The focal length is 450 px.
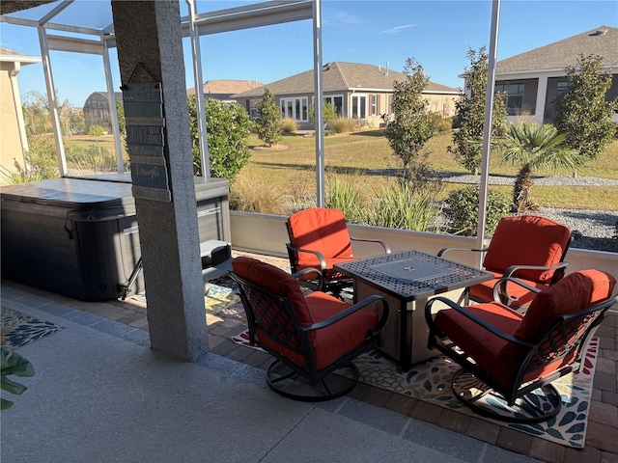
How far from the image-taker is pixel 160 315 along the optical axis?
11.7ft

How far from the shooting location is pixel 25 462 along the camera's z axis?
8.18ft

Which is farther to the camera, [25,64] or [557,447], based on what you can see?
[25,64]

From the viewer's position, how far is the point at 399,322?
3.32 m

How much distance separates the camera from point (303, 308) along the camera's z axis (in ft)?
8.87

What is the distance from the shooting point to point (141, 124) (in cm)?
321

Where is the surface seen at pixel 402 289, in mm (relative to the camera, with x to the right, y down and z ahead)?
(662, 415, 3223)

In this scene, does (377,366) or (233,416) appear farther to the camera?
(377,366)

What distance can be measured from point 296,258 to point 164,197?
1648 mm

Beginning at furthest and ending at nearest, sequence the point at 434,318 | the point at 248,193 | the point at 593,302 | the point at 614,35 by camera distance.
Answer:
the point at 248,193 → the point at 614,35 → the point at 434,318 → the point at 593,302

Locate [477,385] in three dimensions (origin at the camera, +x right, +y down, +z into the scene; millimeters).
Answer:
(1156, 1057, 3113)

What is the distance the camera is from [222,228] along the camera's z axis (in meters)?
5.52

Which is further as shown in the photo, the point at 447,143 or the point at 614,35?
the point at 447,143

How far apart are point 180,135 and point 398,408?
2357 mm

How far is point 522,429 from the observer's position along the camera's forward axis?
2.67 meters

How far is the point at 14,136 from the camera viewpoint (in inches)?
393

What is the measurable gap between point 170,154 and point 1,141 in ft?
28.9

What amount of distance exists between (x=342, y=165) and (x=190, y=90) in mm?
2774

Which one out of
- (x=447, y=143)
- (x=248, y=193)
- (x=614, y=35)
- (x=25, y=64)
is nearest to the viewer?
(x=614, y=35)

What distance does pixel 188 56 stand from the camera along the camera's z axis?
6441 millimetres

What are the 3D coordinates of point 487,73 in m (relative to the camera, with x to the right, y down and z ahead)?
(1.83, -1.62, 4.66)

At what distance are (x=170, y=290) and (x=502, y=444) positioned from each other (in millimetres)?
2427

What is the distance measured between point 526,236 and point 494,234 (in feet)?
1.00
